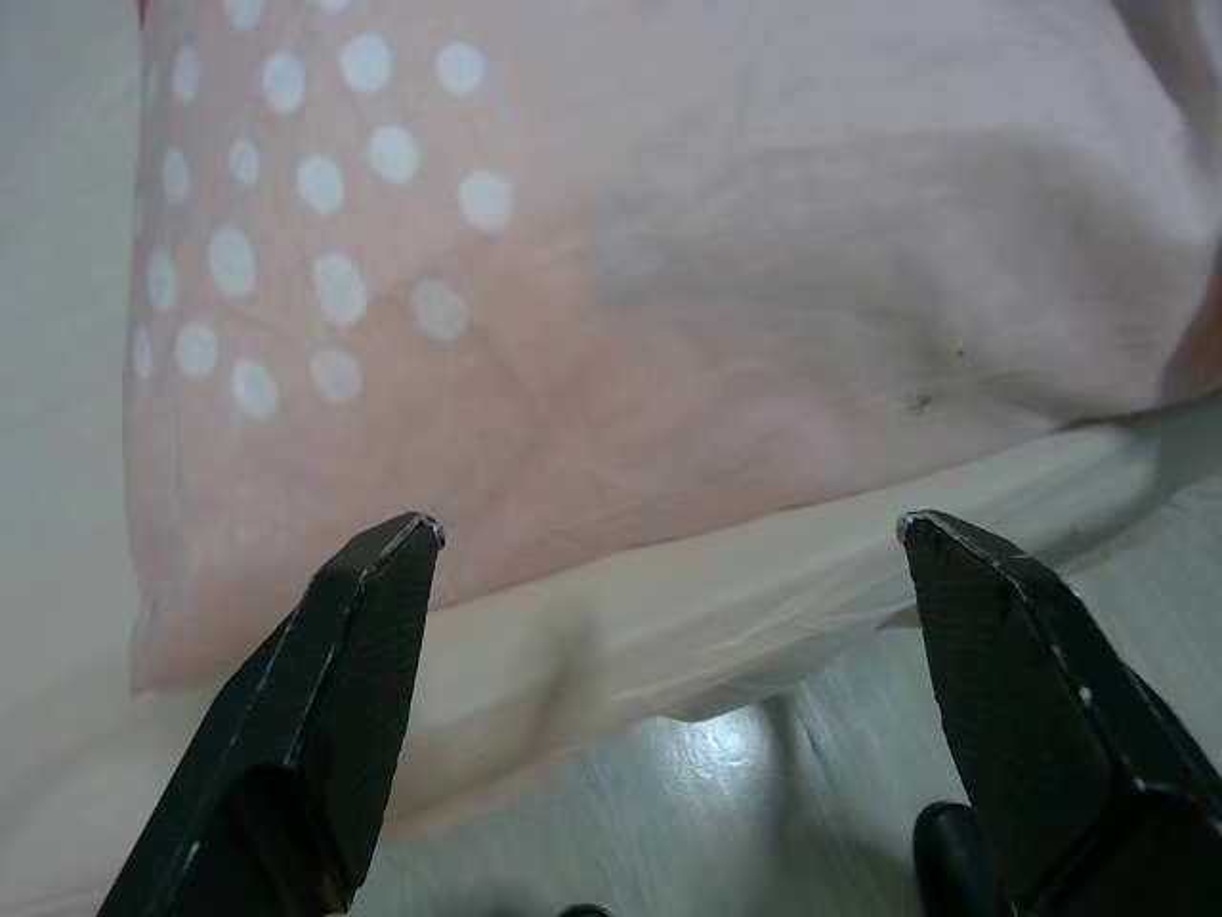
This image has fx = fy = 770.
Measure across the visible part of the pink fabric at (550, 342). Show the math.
Real size ≈ 30.7 cm
Edges: (132, 342), (1184, 342)
Size in the image = 1184 − 132 = 1052 px
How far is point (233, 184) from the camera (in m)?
0.184
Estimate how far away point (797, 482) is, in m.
0.257
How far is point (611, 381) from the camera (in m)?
0.204
